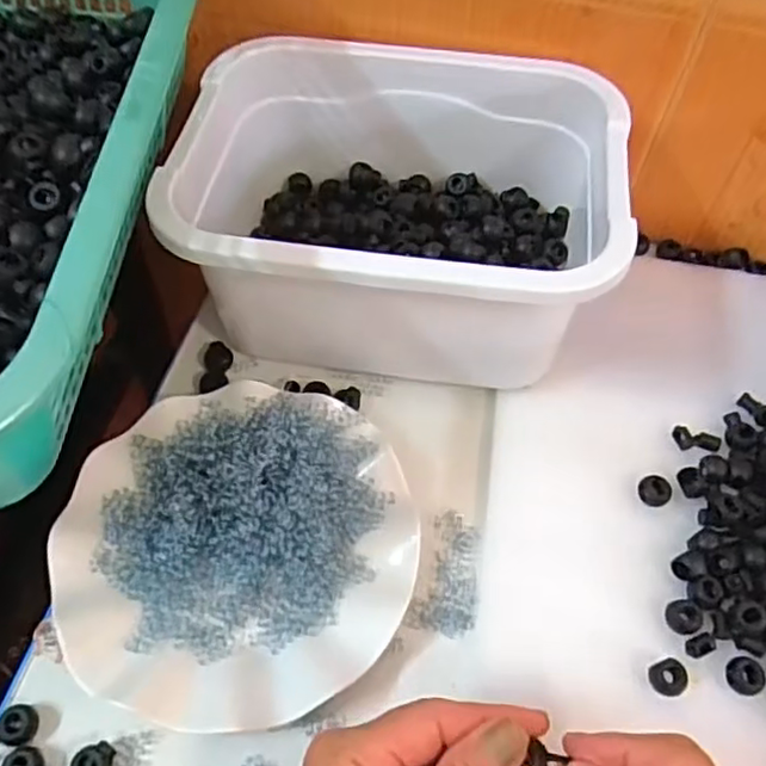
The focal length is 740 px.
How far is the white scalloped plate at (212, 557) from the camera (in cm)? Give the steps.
Opposite edges: (47, 554), (421, 554)
Physical size ≈ 19.5 cm
Apparent size = 421 − 47 = 374 px
Depth = focal length × physical size / apparent size = 740 × 19.5 / 374 = 38.6 cm
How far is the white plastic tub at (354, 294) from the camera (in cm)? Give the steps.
Opposite edges: (146, 210), (632, 214)
Physical size ≈ 29.5 cm
Apparent size = √((632 − 146)² + (214 − 210)²) = 486 px
Depth = focal length × physical size / apparent size = 740 × 29.5 / 486 = 44.9 cm
